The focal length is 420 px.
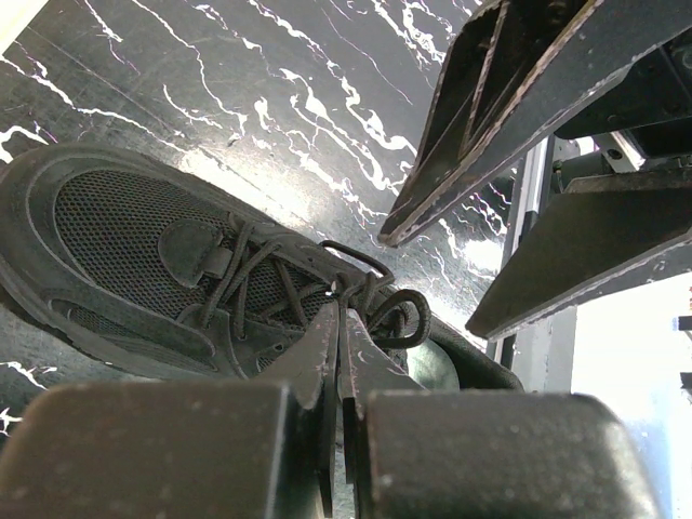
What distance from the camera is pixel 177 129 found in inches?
9.90

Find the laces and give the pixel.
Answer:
[402,311]

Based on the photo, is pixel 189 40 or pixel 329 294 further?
pixel 189 40

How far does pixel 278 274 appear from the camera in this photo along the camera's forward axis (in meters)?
0.18

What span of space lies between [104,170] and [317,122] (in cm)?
18.2

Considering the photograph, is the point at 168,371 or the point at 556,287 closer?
the point at 556,287

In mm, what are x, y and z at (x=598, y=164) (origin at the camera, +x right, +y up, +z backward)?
(298, 117, -495)

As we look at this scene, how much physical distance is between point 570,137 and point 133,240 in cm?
17.2

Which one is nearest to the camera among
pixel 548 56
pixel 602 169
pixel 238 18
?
pixel 548 56

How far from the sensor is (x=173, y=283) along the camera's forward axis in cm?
16.4

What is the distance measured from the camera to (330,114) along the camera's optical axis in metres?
0.33

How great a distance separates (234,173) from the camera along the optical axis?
10.63 inches

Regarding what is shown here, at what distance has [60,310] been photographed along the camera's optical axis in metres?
0.17

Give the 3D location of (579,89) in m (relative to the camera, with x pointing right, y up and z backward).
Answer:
(0.054, 0.041, -0.098)

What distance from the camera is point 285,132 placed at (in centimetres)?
30.0

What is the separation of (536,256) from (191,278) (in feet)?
0.43

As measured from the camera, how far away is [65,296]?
162 mm

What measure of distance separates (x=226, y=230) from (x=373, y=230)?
0.569 feet
